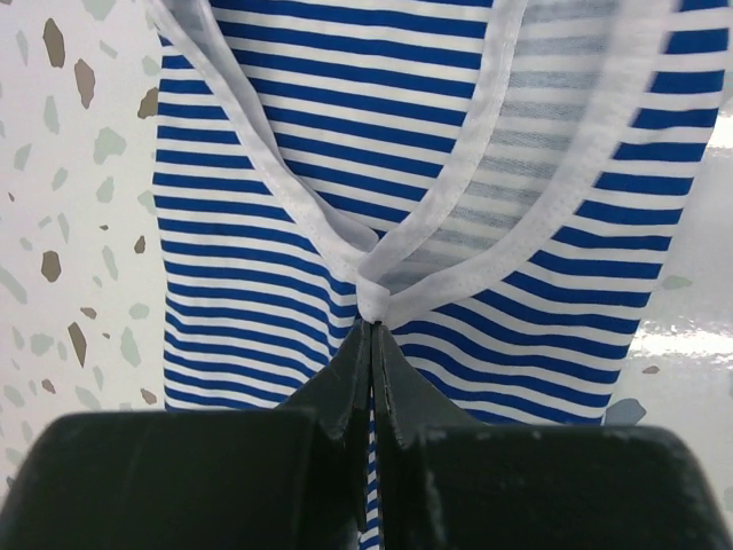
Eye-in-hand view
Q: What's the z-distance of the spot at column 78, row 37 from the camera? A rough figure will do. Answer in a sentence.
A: The distance from the camera to the spot at column 78, row 37 is 20 cm.
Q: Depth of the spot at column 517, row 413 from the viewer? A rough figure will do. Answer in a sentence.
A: In this image, the depth of the spot at column 517, row 413 is roughly 18 cm.
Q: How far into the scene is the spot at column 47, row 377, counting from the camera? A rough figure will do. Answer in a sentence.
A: The spot at column 47, row 377 has a depth from the camera of 27 cm.
